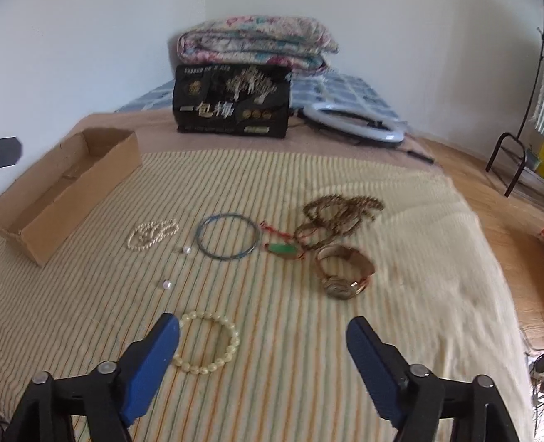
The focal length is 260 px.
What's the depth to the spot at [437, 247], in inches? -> Around 11.6 in.
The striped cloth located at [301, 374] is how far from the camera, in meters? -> I'd estimate 0.178 m.
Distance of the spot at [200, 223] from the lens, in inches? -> That's 11.7 in.
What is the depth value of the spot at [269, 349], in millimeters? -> It's about 194 mm away.
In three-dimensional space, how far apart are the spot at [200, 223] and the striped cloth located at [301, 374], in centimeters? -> Straight line: 20.3 cm.
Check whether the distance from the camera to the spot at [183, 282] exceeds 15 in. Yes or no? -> No
